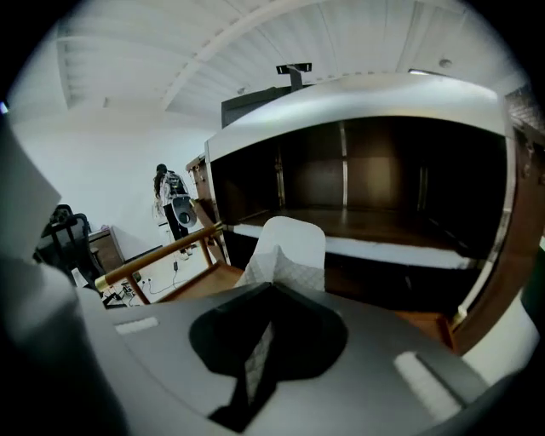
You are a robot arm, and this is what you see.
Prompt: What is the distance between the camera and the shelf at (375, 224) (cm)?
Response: 32.6 cm.

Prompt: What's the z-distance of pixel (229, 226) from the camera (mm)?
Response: 452 mm.

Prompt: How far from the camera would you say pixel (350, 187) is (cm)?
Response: 54.5 cm.

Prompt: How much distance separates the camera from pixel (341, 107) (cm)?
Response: 15.0 cm.

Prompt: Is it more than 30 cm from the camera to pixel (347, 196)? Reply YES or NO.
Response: YES.

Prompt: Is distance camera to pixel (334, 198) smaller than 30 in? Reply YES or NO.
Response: YES.

